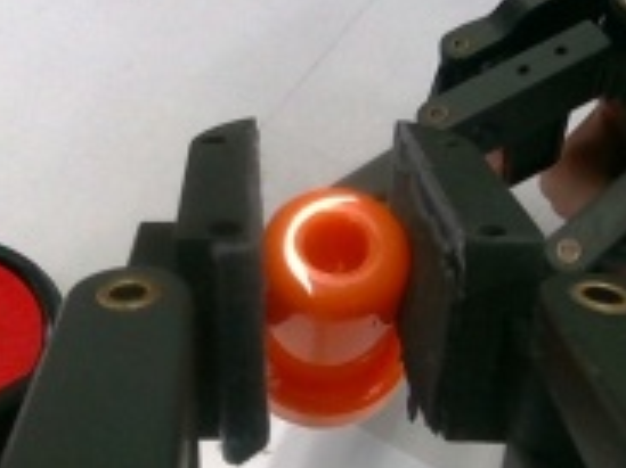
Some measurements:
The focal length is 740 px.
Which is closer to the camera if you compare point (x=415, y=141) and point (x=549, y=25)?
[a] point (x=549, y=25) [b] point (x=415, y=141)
[b]
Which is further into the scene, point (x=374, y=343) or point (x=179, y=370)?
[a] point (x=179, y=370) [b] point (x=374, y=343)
[b]
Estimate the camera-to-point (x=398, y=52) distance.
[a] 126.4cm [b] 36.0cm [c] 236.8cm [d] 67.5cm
[b]
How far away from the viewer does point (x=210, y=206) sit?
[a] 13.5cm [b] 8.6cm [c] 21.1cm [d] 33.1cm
[b]
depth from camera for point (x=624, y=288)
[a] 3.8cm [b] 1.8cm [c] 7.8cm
[c]
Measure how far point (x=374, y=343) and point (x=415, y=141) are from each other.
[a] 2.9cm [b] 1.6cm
[a]
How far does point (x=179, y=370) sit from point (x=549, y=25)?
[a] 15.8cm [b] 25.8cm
[a]
